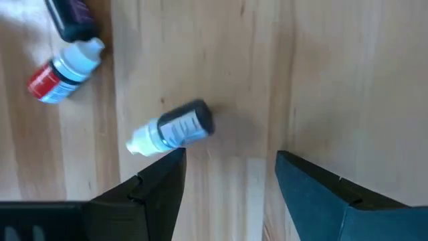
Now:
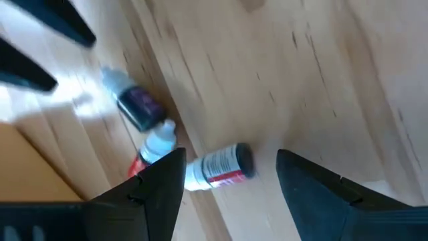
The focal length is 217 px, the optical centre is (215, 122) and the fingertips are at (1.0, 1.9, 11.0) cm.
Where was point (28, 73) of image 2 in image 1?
out of view
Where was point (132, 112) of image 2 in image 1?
[58, 8]
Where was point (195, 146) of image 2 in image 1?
[117, 76]
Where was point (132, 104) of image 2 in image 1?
[61, 1]
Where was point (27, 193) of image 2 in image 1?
out of view
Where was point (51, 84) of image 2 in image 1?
out of view
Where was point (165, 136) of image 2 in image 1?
[89, 54]
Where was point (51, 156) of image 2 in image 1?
out of view
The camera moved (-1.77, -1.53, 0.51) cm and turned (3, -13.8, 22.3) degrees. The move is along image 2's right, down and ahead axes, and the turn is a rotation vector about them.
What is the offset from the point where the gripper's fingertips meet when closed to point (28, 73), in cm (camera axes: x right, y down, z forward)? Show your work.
Same point in image 1: out of view, so can't triangulate
Depth by eye: about 11.3 cm
Right of the camera: about -9.9 cm
Down from the camera: about -2.6 cm
From the fingertips = (right, down, depth) - fingertips = (-9.9, -2.6, 11.3) - (1.0, 1.9, 11.0) = (-10.9, -4.5, 0.3) cm
Between the fingers? no
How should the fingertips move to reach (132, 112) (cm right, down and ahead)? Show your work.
Same point in image 1: (58, 8)
Lens distortion: small
Without the rotation = (58, 8) rotated by (-3, 13.8, -22.3) degrees = (105, 84)
Parallax in y = 84 - 112 = -28 px
Pixels from centre = 84 - 122 = -38 px
Depth = (focal length * move down - pixels from centre * move ahead) / parallax = (217 * (-1.53) - (-38) * 0.51) / (-28) = (-332.01 - (-19.38)) / (-28) = -312.63 / (-28) = 11.2 cm
Right of the camera = (x - centre x) * depth / focal length = (132 - 215) * 11.2 / 217 = -4.3 cm
Down from the camera = (y - centre y) * depth / focal length = (112 - 122) * 11.2 / 217 = -0.5 cm
From the fingertips = (right, down, depth) - fingertips = (-4.3, -0.5, 11.2) - (1.0, 1.9, 11.0) = (-5.3, -2.4, 0.2) cm
Between the fingers? no
